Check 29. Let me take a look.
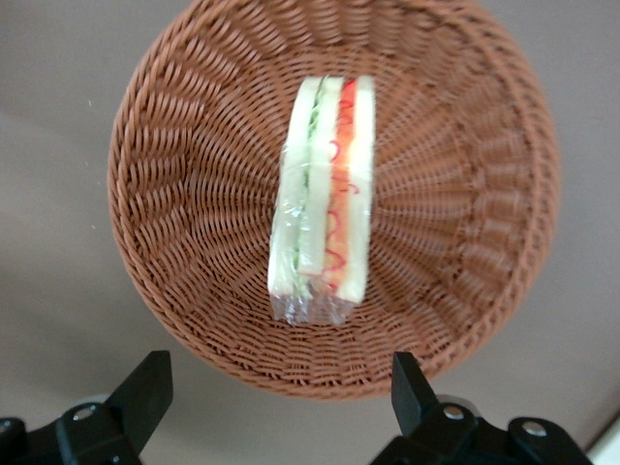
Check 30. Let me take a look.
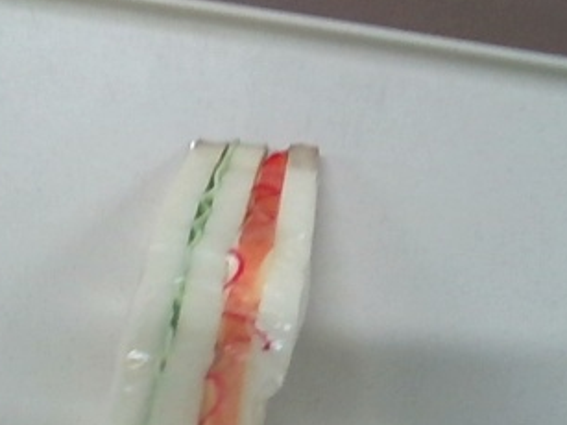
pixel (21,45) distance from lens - 26.2 cm.
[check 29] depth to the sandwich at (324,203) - 19.8 cm.
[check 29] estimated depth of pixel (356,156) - 21.0 cm.
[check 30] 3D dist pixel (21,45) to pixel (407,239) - 16.0 cm.
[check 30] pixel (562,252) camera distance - 28.1 cm.
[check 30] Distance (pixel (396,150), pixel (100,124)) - 11.0 cm.
